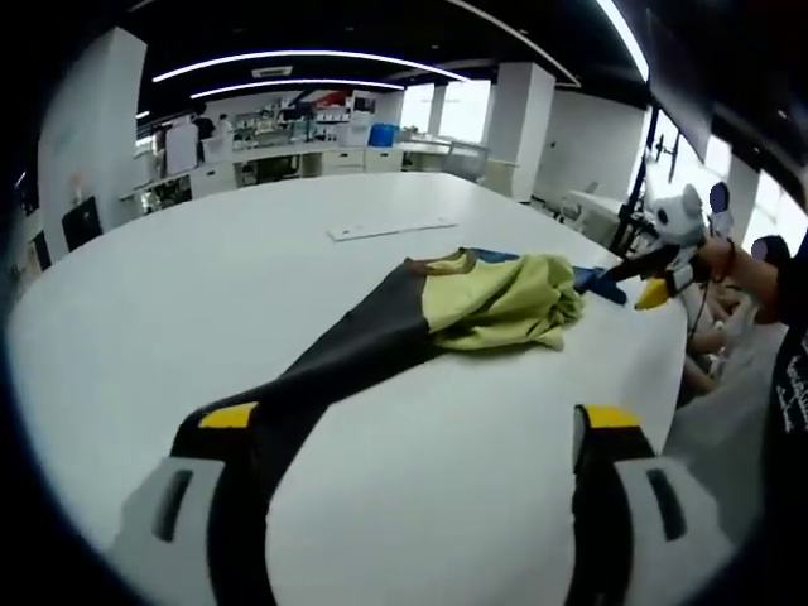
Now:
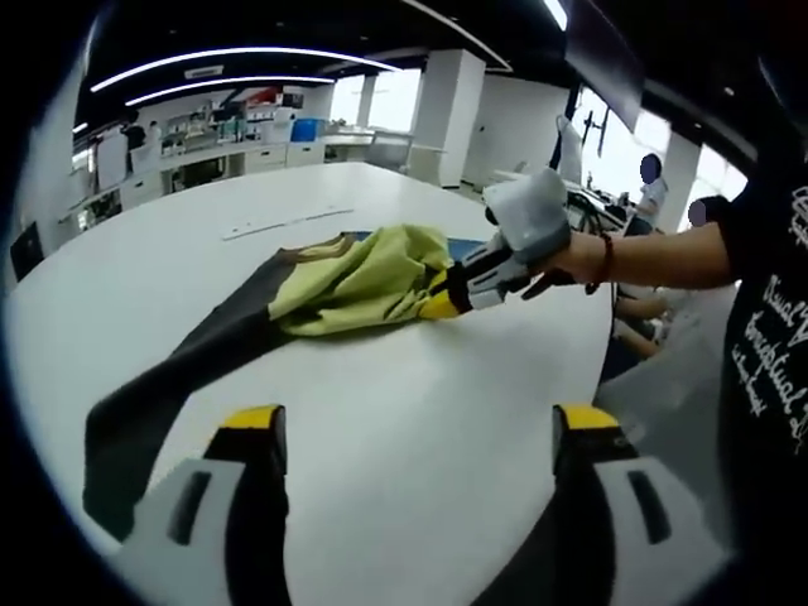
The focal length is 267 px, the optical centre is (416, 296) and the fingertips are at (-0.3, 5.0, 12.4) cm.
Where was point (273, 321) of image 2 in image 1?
[431, 334]
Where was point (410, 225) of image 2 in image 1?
[548, 254]
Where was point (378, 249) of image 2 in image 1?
[527, 275]
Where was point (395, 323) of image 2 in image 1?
[529, 343]
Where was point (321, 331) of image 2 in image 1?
[476, 346]
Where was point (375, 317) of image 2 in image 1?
[520, 336]
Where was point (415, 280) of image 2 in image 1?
[552, 305]
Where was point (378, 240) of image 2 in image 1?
[523, 266]
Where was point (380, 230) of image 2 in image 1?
[526, 257]
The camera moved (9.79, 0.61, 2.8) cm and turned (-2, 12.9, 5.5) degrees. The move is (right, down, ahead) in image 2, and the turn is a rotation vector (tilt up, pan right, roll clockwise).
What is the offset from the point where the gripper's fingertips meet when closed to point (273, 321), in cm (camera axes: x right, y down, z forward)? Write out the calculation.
Same point in image 1: (431, 334)
Lens distortion: too large to triangulate
Depth ~ 23.8 cm
Right of the camera ~ -14.3 cm
Down from the camera ~ 2.5 cm
From the fingertips = (right, down, depth) - fingertips = (-14.3, 2.5, 23.8) - (-0.3, 5.0, 12.4) = (-14.0, -2.5, 11.4) cm
Is that point where the fingertips would close? no
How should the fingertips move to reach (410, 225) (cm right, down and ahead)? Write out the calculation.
Same point in image 1: (548, 254)
Lens distortion: too large to triangulate
Depth ~ 30.3 cm
Right of the camera ~ -0.6 cm
Down from the camera ~ -8.2 cm
From the fingertips = (right, down, depth) - fingertips = (-0.6, -8.2, 30.3) - (-0.3, 5.0, 12.4) = (-0.3, -13.2, 17.9) cm
Is that point where the fingertips would close? no
